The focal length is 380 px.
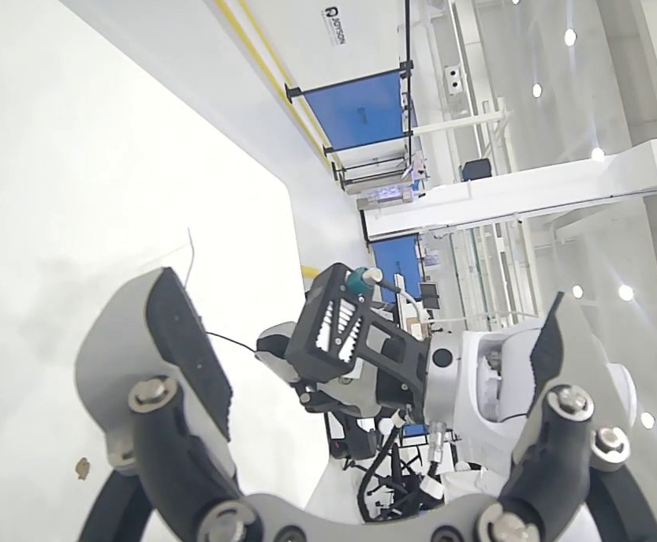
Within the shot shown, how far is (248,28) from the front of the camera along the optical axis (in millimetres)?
2719

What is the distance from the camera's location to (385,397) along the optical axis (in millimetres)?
281

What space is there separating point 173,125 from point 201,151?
57 millimetres

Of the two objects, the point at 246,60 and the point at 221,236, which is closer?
the point at 221,236

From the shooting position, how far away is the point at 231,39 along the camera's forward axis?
2462 mm

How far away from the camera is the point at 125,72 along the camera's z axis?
0.367 m

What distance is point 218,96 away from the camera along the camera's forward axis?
2.146 metres

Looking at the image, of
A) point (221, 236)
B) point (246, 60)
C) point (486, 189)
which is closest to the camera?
point (221, 236)

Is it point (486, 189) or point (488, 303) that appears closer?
point (486, 189)

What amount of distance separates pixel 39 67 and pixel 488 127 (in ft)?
20.314

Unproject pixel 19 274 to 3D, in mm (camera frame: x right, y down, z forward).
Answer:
(-190, 2, 244)

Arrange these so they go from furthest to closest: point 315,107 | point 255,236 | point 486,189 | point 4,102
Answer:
point 486,189 > point 315,107 > point 255,236 > point 4,102

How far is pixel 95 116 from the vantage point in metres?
0.326

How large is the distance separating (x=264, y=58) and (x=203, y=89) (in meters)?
1.256

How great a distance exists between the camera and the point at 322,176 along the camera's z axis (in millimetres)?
4494

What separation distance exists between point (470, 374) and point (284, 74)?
3.587 metres

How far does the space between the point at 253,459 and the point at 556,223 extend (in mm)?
6681

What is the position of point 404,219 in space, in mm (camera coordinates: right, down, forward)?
(1106, -746, 5417)

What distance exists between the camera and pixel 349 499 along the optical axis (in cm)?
341.9

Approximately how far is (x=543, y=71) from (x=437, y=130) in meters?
1.673

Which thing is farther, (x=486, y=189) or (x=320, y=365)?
(x=486, y=189)

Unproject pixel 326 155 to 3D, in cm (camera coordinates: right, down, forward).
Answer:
(-1.1, -146.9, 482.2)

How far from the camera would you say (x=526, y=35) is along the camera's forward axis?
200.83 inches
